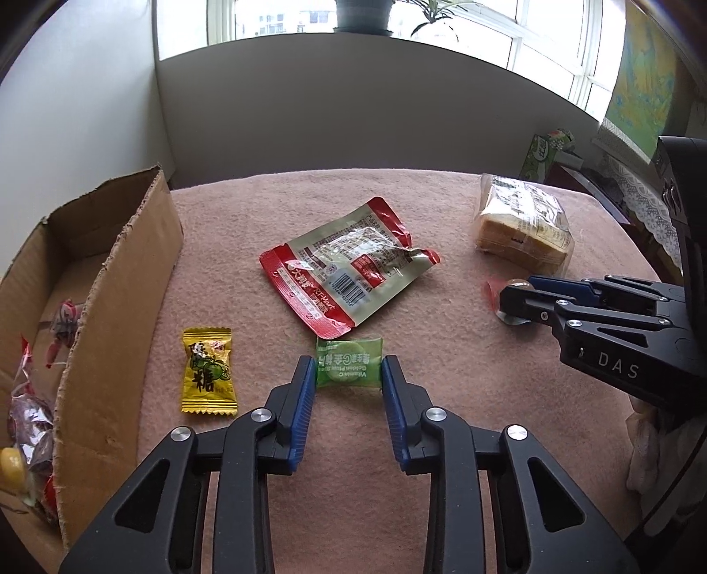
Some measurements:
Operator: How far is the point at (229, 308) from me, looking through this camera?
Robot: 150mm
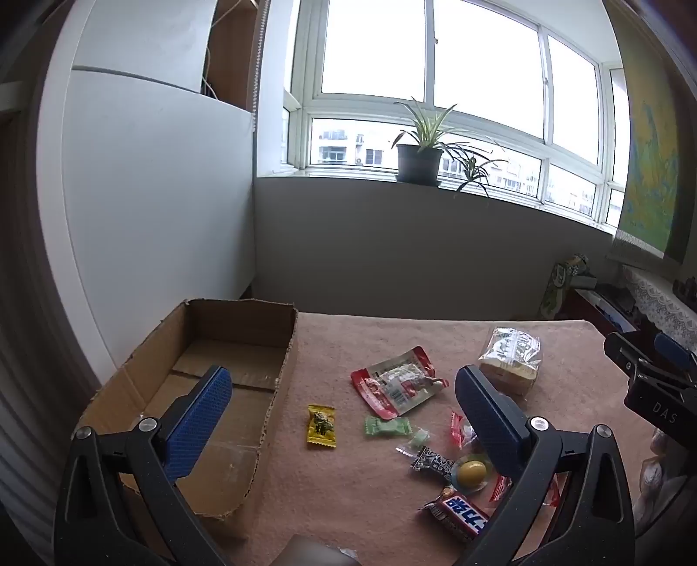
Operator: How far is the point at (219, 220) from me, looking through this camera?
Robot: 552mm
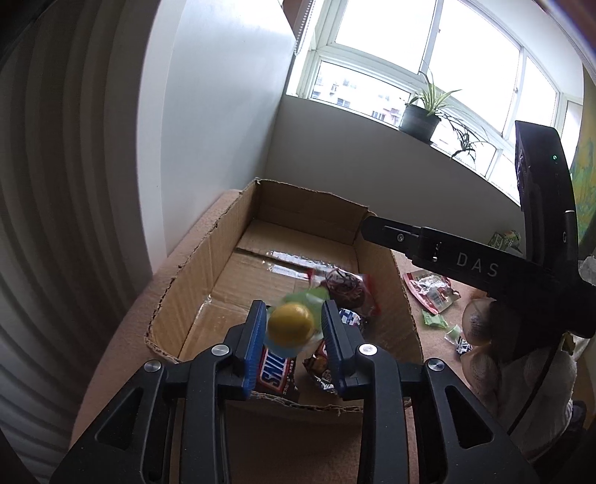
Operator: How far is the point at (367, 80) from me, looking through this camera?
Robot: 1135mm
